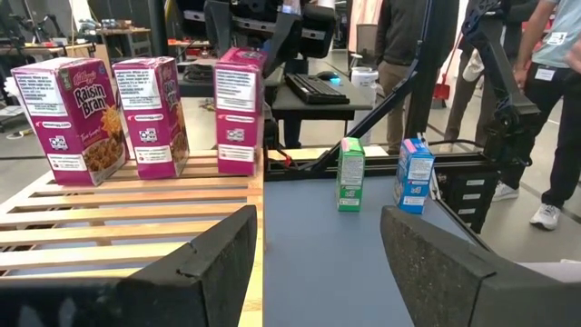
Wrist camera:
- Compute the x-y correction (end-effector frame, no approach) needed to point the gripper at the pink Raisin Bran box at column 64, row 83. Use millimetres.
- 220 mm to the left and 36 mm up
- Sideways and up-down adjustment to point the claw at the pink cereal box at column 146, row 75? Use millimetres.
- 149 mm to the left and 41 mm up
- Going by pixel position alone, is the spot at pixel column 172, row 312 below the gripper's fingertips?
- yes
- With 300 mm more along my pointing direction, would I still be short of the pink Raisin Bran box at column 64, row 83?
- no
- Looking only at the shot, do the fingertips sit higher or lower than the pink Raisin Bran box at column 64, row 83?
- lower
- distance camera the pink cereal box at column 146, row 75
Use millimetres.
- 275 mm
